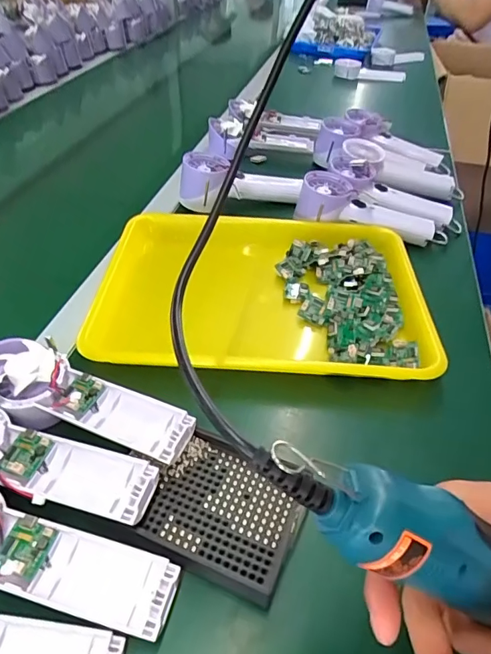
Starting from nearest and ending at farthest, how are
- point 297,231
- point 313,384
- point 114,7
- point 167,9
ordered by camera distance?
1. point 313,384
2. point 297,231
3. point 114,7
4. point 167,9

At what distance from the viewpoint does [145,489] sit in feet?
1.004

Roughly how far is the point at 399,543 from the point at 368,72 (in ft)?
3.694

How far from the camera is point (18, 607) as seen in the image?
262 mm

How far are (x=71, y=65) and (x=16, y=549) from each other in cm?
104.9

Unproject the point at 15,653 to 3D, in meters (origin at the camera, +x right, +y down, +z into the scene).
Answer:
(-0.128, 0.182, 0.258)

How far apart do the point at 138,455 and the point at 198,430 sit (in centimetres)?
5.0

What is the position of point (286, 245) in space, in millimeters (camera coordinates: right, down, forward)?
(50, -99, 559)

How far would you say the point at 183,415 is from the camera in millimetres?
347

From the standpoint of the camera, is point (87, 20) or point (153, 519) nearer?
point (153, 519)

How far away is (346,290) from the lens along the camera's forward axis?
471 mm

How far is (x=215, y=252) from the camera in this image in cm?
54.6

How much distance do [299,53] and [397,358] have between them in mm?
988

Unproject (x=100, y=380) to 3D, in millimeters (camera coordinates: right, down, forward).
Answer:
(-117, 43, 371)

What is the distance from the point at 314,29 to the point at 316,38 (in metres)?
0.021

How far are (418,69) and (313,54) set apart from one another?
284 millimetres

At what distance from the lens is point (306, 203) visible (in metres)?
0.586

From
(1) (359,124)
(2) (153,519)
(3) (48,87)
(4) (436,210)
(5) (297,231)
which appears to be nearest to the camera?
(2) (153,519)

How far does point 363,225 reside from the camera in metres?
0.577

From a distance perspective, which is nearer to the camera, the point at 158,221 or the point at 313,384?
the point at 313,384

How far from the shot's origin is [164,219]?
22.13 inches

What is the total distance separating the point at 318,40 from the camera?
1133 mm

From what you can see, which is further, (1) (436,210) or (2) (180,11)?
(2) (180,11)
